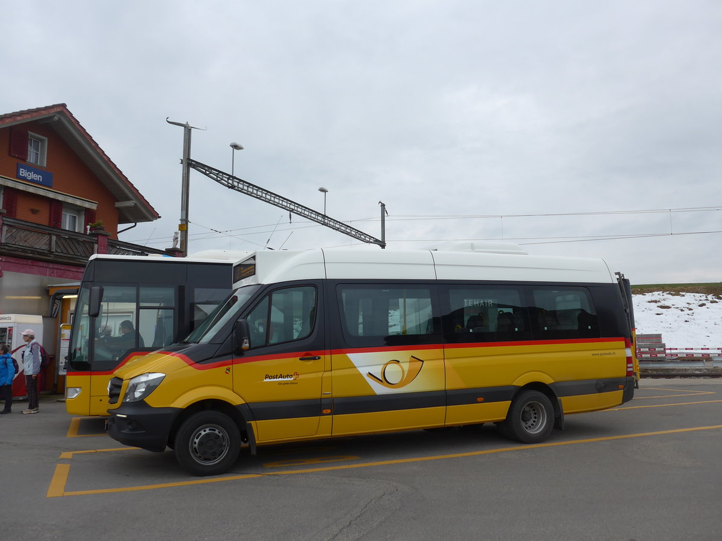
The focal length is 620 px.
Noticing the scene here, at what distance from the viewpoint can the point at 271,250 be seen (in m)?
7.83

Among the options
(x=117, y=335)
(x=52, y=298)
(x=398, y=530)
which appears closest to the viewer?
(x=398, y=530)

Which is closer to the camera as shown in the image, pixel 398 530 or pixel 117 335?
pixel 398 530

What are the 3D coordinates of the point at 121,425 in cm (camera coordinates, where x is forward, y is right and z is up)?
(683, -263, -170)

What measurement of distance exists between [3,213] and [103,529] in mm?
15749

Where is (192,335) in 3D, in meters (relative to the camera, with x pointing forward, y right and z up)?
(7.78, -2.11, -0.81)

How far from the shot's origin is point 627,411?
11.9 metres

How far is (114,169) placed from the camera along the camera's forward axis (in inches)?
987

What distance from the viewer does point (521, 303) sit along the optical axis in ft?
29.4

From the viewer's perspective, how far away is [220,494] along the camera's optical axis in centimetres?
610

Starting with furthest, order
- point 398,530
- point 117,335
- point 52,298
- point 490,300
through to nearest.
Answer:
point 52,298
point 117,335
point 490,300
point 398,530

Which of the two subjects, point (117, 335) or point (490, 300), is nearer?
point (490, 300)

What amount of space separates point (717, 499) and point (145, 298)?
896cm

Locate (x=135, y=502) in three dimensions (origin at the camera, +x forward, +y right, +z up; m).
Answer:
(5.82, -2.12, -2.18)

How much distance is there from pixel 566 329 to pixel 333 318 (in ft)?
12.2

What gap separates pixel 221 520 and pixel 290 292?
2.98 meters

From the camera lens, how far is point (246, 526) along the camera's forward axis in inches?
200

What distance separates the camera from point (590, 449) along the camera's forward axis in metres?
8.28

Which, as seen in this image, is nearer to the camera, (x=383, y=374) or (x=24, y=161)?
(x=383, y=374)

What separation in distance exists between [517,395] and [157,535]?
215 inches

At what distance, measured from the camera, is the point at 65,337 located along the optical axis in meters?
15.5

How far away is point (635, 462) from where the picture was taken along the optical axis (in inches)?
291

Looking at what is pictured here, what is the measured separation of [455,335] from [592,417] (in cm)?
456
